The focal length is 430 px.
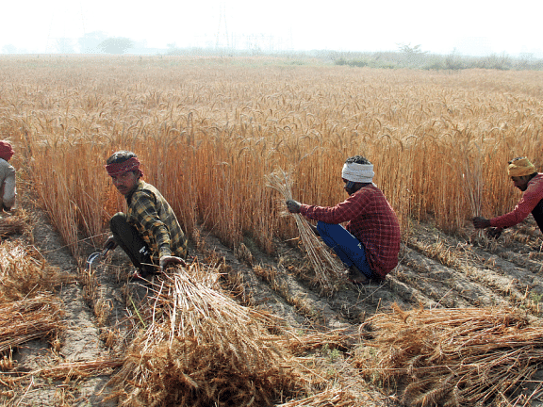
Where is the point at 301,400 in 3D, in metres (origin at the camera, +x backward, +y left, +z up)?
(-2.11, -0.14, -0.96)

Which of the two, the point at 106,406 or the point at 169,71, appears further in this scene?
the point at 169,71

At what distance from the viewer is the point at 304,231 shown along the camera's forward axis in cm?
378

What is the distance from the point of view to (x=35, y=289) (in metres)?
3.18

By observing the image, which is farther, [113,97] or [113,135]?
[113,97]

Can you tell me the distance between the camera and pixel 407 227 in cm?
433

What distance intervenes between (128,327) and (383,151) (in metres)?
3.02

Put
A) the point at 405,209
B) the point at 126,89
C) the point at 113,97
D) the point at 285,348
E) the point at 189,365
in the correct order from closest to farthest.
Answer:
the point at 189,365 → the point at 285,348 → the point at 405,209 → the point at 113,97 → the point at 126,89

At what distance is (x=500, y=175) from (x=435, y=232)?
1183 millimetres

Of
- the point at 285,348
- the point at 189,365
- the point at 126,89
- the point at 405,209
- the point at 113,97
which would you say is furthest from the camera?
the point at 126,89

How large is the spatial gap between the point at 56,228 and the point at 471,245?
4.12 metres

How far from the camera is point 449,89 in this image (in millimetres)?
14422

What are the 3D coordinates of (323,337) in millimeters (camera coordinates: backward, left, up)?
(-2776, -334, -859)

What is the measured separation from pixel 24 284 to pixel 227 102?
881 cm

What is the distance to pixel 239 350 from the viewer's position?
2112 millimetres

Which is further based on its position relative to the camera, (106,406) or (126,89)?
(126,89)

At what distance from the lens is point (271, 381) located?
220 centimetres

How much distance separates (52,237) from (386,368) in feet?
11.2

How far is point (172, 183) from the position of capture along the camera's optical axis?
14.4ft

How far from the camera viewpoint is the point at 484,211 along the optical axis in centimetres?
494

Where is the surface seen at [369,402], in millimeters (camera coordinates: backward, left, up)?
(-2314, -520, -1062)

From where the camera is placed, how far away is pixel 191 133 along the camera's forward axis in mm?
4487

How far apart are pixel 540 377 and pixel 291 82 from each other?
17.4m
